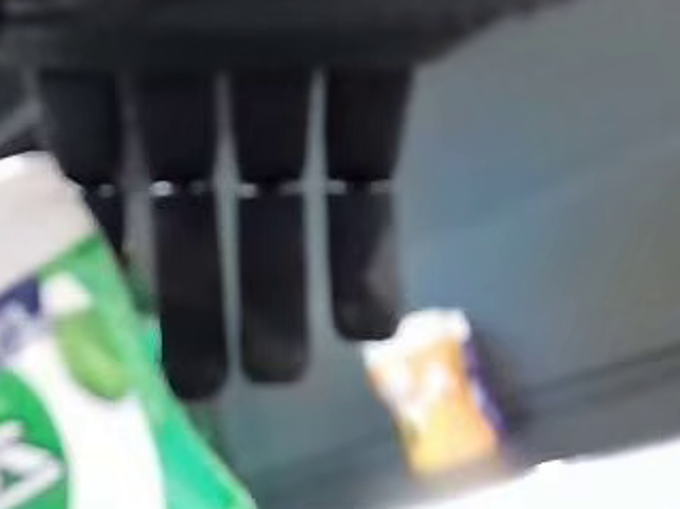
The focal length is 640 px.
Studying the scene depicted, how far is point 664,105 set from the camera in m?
0.449

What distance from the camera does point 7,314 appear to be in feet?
0.253

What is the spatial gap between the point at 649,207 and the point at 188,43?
0.438 m

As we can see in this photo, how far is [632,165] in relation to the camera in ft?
1.489

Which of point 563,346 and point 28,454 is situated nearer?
point 28,454

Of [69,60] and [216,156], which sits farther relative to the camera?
[216,156]

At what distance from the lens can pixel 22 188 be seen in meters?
0.080

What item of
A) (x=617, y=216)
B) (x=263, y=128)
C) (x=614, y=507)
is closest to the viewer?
(x=263, y=128)

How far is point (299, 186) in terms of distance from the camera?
11.0 cm

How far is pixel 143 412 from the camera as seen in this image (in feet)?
0.277

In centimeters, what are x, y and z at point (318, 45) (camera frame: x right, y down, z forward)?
(-0.3, -2.4, 7.4)

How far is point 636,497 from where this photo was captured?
16.9 centimetres

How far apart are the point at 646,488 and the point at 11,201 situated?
0.158m

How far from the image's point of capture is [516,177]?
0.472 m

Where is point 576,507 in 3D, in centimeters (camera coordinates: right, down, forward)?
(5.8, 6.3, 17.6)

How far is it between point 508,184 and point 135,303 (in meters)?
0.408

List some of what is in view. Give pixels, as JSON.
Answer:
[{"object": "green bottle", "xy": [69, 501]}, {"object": "small orange pack", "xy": [442, 392]}]
